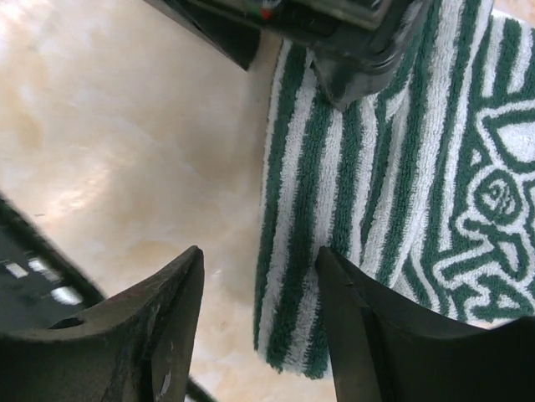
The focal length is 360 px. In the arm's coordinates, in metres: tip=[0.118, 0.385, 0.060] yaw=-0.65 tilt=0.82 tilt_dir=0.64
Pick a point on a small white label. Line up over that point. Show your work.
Small white label: at (64, 295)
Going straight down, the gripper lands at: (241, 235)
Gap right in the picture ≈ -0.085 m
Gap up in the picture ≈ -0.024 m
Picture right, in the arm's axes = (cos(yaw), sin(yaw)) = (cos(-0.65), sin(-0.65)) = (0.796, -0.605)
Picture up, in the arm's axes = (-sin(yaw), cos(yaw)) = (0.605, 0.796)
Move = gap right × picture right + gap up × picture up = -0.085 × (0.796, -0.605) + (-0.024) × (0.605, 0.796) = (-0.082, 0.032) m
New position = tip + move = (0.118, 0.385) + (-0.082, 0.032) = (0.036, 0.417) m
Distance to move = √((-0.082)² + 0.032²) = 0.088 m
Lined up already (within 0.02 m)? 0.088 ≥ 0.02, so no
